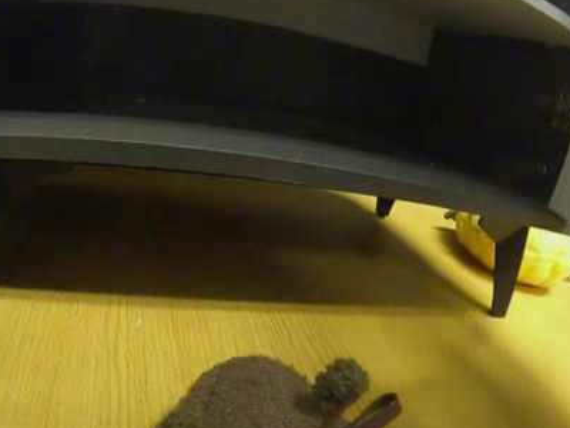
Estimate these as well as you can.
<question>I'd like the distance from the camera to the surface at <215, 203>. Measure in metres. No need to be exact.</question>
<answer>That's 0.51 metres.</answer>
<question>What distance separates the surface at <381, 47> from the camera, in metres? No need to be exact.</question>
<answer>Estimated at 0.55 metres.</answer>
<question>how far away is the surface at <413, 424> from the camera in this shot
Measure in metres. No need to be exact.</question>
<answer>The surface at <413, 424> sits about 0.24 metres away.</answer>
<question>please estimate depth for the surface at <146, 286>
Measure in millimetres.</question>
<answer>About 312 millimetres from the camera.</answer>
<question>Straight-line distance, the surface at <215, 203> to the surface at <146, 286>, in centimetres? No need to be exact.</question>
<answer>roughly 21 centimetres</answer>
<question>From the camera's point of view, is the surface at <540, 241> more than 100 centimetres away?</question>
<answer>no</answer>
